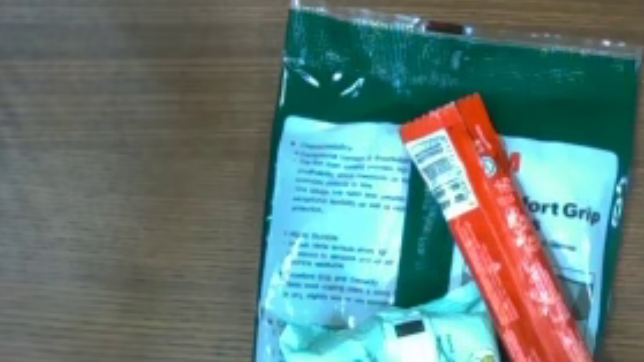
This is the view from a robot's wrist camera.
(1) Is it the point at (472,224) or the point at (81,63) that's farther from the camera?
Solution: The point at (81,63)
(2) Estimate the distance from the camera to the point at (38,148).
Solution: About 0.314 m
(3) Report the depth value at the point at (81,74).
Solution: About 0.316 m
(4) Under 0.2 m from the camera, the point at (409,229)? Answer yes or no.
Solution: No
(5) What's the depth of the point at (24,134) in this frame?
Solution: About 0.315 m
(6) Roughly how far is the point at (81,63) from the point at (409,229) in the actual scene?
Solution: About 0.145 m
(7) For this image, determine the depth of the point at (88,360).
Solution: About 0.302 m
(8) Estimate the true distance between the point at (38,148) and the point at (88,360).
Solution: About 0.085 m
